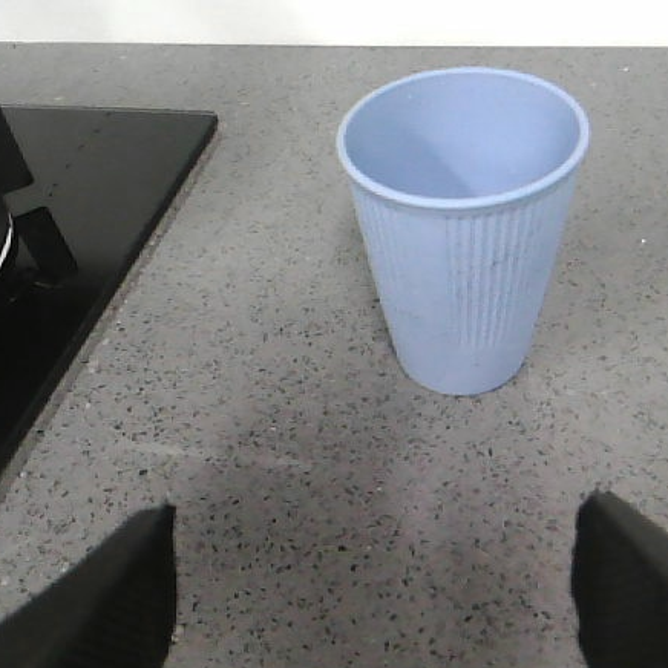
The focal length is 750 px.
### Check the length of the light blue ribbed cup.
11.6 cm

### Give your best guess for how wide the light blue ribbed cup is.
7.4 cm

